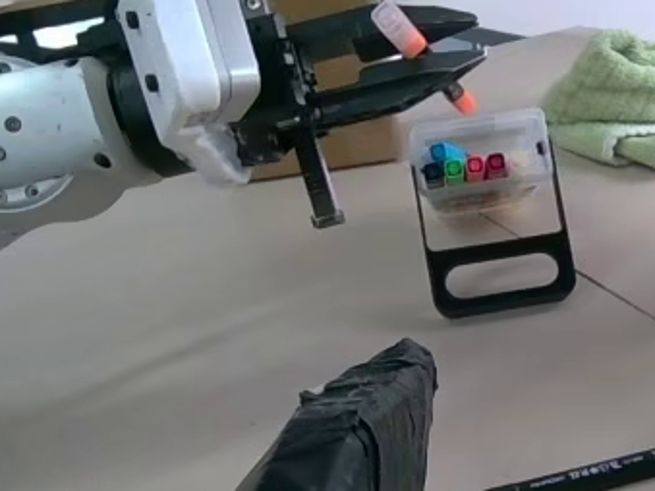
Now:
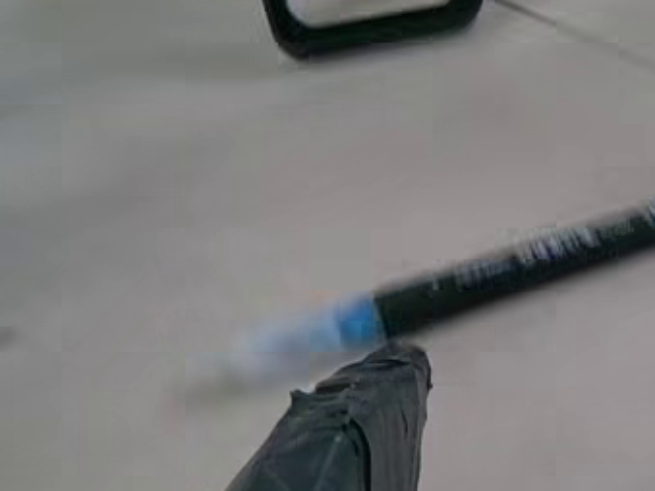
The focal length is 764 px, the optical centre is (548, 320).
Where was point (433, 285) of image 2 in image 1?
[516, 488]
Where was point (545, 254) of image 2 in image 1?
[587, 473]
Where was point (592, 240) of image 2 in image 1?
[616, 465]
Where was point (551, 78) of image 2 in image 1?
[615, 344]
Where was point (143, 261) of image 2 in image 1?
hidden
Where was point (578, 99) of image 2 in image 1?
[630, 362]
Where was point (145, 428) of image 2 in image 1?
out of view
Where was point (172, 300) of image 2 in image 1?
hidden
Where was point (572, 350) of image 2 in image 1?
out of view
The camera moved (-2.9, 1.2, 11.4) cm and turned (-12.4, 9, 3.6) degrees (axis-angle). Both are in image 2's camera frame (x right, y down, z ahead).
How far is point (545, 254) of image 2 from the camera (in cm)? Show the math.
In image 1: (587, 473)
Lens distortion: small
Without the rotation = (587, 473) rotated by (12.4, -9, -3.6) degrees = (471, 307)
Parallax in x = 471 − 545 = -74 px
Pixels from centre = 471 − 548 = -77 px
Depth = (focal length × move right − pixels from centre × move ahead) / parallax = (764 × (-2.9) − (-77) × 11.4) / (-74) = (-2215.6 − (-877.8)) / (-74) = -1337.8 / (-74) = 18.1 cm
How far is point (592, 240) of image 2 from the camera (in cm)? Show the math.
In image 1: (616, 465)
Lens distortion: small
Without the rotation = (616, 465) rotated by (12.4, -9, -3.6) degrees = (499, 297)
Parallax in x = 499 − 592 = -93 px
Pixels from centre = 499 − 548 = -49 px
Depth = (focal length × move right − pixels from centre × move ahead) / parallax = (764 × (-2.9) − (-49) × 11.4) / (-93) = (-2215.6 − (-558.6)) / (-93) = -1657 / (-93) = 17.8 cm
